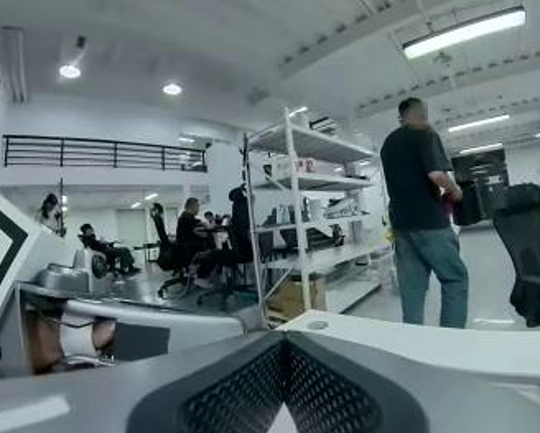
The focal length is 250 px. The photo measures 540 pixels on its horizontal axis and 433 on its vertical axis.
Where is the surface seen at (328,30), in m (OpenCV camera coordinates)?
(0.438, -1.483, 1.673)

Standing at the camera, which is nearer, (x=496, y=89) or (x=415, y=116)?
(x=415, y=116)

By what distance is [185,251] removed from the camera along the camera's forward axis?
2312 mm

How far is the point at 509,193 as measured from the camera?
897 millimetres

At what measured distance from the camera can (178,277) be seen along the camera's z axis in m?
2.548

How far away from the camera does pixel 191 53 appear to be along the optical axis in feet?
5.523

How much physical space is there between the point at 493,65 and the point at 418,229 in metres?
2.518

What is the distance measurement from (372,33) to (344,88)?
118.0 centimetres

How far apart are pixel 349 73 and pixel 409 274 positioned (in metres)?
2.172

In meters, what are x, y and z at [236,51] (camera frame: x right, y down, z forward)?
(-0.298, -1.358, 1.846)

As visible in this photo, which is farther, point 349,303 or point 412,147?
point 349,303

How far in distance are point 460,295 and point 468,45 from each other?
227.8cm

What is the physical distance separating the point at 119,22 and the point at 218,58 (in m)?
0.770

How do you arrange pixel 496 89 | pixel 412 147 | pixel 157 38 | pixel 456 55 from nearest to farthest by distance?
1. pixel 412 147
2. pixel 157 38
3. pixel 456 55
4. pixel 496 89

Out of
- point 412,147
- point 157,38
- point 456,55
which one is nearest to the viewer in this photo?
point 412,147

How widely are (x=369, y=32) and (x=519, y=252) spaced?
1.712 meters

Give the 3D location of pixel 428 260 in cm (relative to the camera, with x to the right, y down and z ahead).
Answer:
(73.7, 20.9, 101.6)

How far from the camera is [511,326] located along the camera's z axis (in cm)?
109.9

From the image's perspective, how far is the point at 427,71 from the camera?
2170mm

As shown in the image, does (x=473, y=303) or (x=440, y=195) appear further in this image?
(x=473, y=303)

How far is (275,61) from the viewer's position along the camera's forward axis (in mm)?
2094

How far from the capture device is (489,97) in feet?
8.024

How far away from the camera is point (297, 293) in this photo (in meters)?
1.562
